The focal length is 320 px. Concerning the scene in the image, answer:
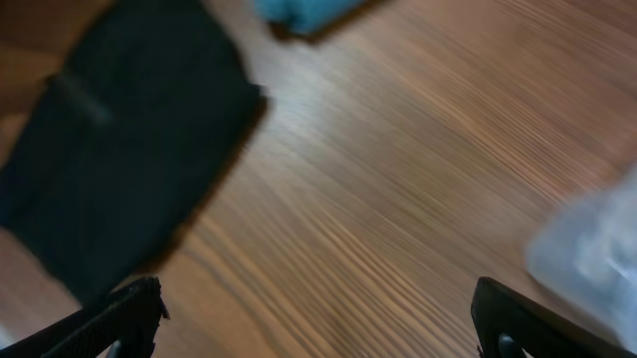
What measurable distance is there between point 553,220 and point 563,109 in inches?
3.46

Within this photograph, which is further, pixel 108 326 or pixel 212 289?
pixel 212 289

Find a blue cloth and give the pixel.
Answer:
[303, 12]

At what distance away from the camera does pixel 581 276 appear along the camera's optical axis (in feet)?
0.767

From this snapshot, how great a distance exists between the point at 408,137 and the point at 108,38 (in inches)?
10.29

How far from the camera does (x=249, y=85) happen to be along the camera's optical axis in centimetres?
26.3

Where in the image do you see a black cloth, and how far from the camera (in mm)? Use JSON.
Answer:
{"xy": [109, 163], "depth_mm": 259}

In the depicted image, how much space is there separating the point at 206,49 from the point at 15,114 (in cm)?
22.7

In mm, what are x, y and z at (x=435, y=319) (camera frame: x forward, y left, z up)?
(259, -93, -113)

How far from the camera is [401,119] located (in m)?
0.271

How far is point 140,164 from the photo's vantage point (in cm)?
25.7

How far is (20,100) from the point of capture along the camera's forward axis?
0.322 meters

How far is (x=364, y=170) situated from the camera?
0.898 feet

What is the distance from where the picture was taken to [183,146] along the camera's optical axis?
0.256m

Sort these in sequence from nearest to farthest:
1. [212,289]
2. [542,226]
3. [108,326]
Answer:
1. [108,326]
2. [542,226]
3. [212,289]

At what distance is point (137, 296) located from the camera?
83 millimetres

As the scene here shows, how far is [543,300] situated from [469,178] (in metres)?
0.110

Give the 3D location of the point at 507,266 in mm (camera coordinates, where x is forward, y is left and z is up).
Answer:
(253, -148, -68)

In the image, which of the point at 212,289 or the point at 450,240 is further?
the point at 212,289
